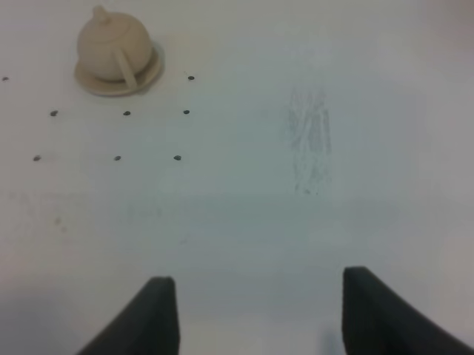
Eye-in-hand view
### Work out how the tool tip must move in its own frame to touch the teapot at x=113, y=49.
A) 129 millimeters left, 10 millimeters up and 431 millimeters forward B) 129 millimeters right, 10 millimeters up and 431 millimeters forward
A

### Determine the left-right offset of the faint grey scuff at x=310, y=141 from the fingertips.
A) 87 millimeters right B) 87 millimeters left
A

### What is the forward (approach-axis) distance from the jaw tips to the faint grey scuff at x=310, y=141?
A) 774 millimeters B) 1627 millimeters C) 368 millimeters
C

